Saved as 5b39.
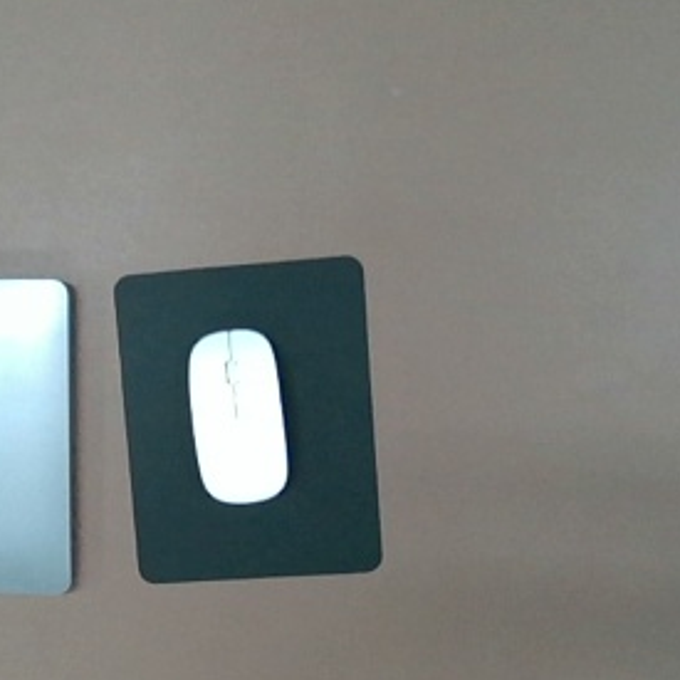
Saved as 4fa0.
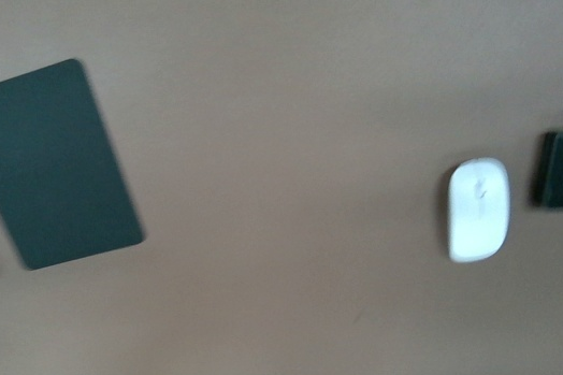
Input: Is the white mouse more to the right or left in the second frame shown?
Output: right
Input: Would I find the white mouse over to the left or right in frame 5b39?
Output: left
